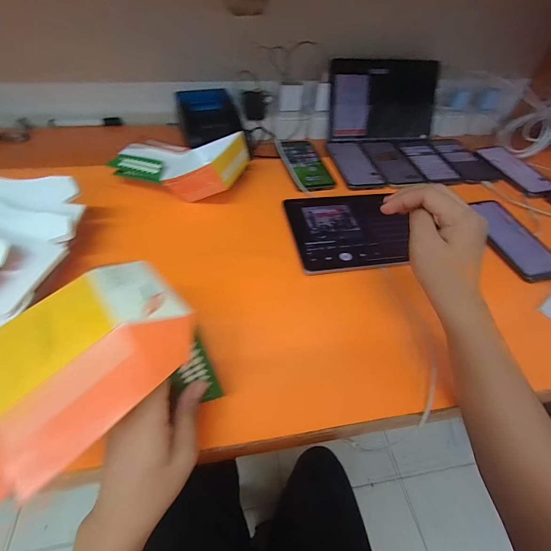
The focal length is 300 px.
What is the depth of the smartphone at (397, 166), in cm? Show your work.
Edges: (362, 144), (425, 181)
Actual span parallel to the image plane ≈ 15.1 cm
Apparent span = √((425 − 362)² + (181 − 144)²) = 73 px
Depth = focal length × actual span ÷ apparent span = 300 × 15.1 ÷ 73 = 62.1 cm
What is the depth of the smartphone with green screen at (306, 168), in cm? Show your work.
Edges: (289, 140), (319, 190)
Actual span parallel to the image plane ≈ 11.7 cm
Apparent span = √((319 − 289)² + (190 − 140)²) = 58 px
Depth = focal length × actual span ÷ apparent span = 300 × 11.7 ÷ 58 = 60.5 cm
